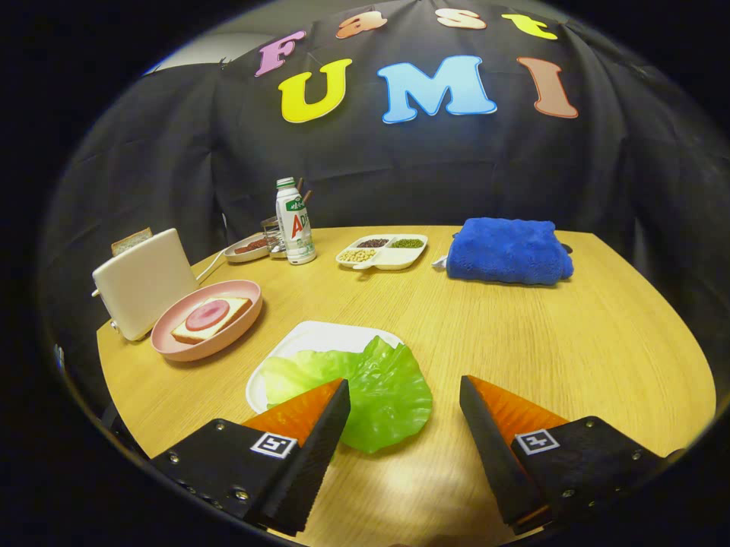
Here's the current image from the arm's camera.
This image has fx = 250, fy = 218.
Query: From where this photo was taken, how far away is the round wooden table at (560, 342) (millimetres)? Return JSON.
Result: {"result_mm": 182}
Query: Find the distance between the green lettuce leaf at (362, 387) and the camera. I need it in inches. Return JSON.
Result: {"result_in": 6.6}
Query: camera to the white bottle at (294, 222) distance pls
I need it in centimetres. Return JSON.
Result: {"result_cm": 49.2}
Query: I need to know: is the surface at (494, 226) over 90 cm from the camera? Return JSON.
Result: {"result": false}
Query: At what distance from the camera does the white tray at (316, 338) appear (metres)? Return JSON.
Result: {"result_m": 0.270}
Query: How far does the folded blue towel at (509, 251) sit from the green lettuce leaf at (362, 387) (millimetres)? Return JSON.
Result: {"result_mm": 282}
